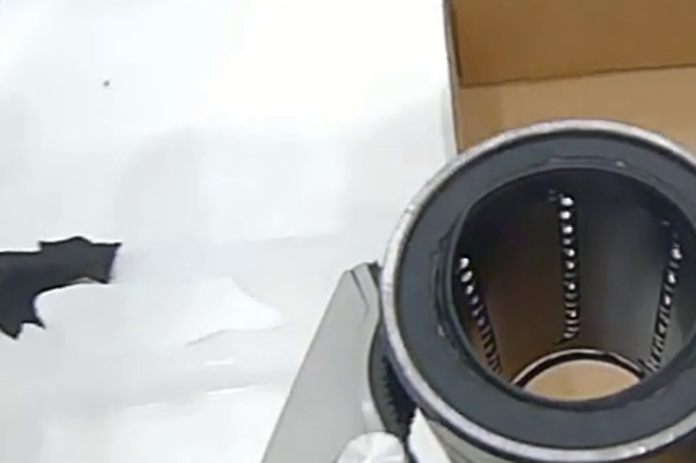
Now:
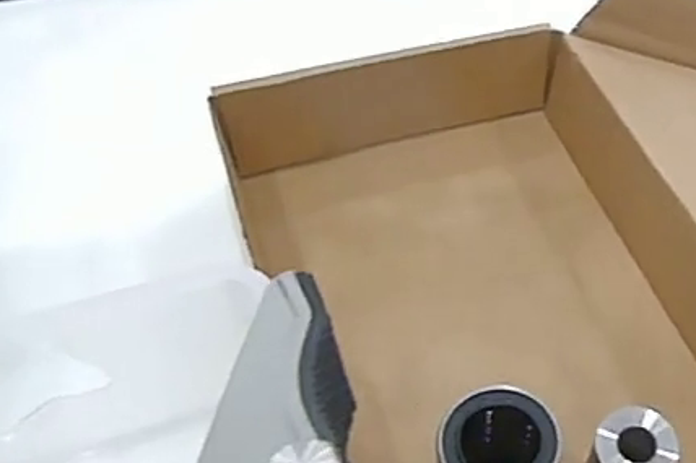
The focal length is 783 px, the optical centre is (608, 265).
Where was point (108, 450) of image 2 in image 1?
[274, 384]
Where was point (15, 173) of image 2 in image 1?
[229, 34]
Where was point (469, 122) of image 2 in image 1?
out of view
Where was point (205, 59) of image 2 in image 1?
out of view
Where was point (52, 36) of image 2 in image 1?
out of view
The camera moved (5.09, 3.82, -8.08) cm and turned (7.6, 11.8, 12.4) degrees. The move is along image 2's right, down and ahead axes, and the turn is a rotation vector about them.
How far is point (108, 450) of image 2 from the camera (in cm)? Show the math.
In image 1: (274, 384)
Lens distortion: too large to triangulate
Depth ≈ 36.0 cm
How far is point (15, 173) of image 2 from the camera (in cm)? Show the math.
In image 1: (229, 34)
Lens distortion: too large to triangulate
Depth ≈ 44.9 cm
